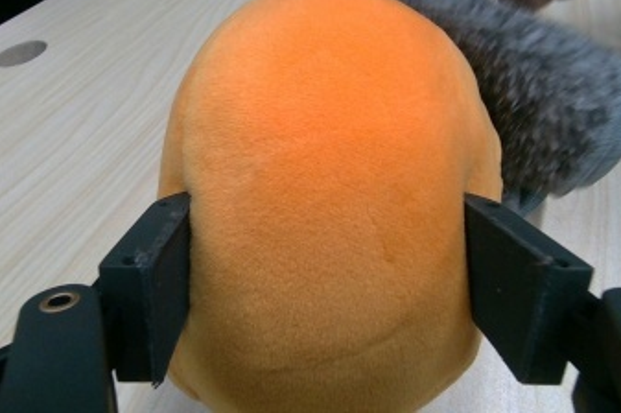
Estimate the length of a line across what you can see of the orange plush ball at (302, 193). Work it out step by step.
Physical size: about 8.7 cm
Endpoints: (159, 193), (500, 193)
Size in pixels = 500 - 159 = 341 px
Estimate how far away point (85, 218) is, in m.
0.224
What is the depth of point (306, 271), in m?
0.077
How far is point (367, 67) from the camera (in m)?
0.084
